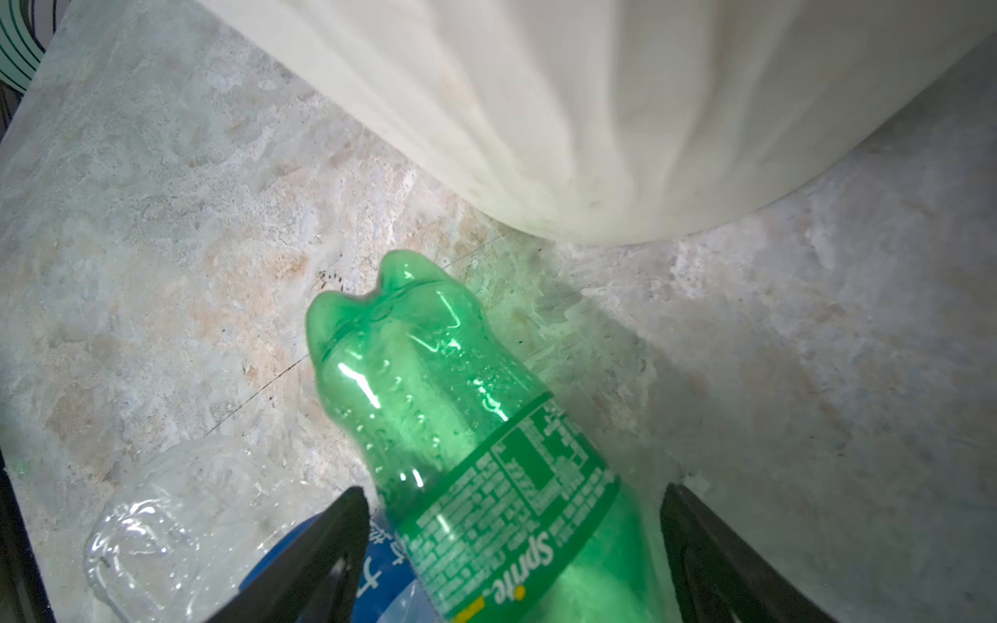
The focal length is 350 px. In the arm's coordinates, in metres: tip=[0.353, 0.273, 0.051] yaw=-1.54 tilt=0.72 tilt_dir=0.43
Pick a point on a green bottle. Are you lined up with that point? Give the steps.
Green bottle: at (514, 513)
Going straight down, the gripper lands at: (508, 506)
Error right in the picture ≈ 0.007 m
Error up in the picture ≈ 0.004 m
Picture right, in the arm's axes = (cos(yaw), sin(yaw)) = (cos(-1.54), sin(-1.54)) = (0.031, -1.000)
Picture up, in the arm's axes = (-sin(yaw), cos(yaw)) = (1.000, 0.031)
Move = error right · picture right + error up · picture up = 0.007 · (0.031, -1.000) + 0.004 · (1.000, 0.031) = (0.004, -0.007) m
Goal = tip + move = (0.353, 0.273) + (0.004, -0.007) = (0.357, 0.266) m
Distance to move = √(0.004² + (-0.007)²) = 0.008 m
Lined up (within 0.02 m)? 0.008 < 0.02, so yes
